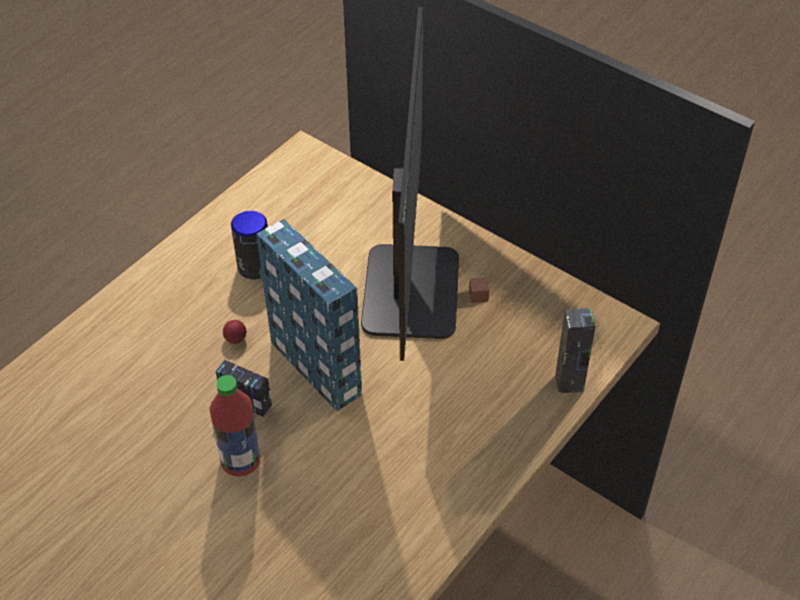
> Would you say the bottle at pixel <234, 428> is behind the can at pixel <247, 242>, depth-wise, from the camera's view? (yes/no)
no
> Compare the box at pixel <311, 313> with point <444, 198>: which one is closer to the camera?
the box at pixel <311, 313>
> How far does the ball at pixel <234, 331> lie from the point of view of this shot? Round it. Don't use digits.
two hundred thirteen centimetres
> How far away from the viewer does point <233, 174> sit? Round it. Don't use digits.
three hundred seventy-four centimetres
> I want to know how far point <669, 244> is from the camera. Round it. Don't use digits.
two hundred twenty-nine centimetres
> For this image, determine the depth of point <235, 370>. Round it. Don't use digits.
two hundred two centimetres
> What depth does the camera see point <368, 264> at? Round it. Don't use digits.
two hundred twenty-seven centimetres
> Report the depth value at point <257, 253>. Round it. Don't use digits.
two hundred twenty centimetres
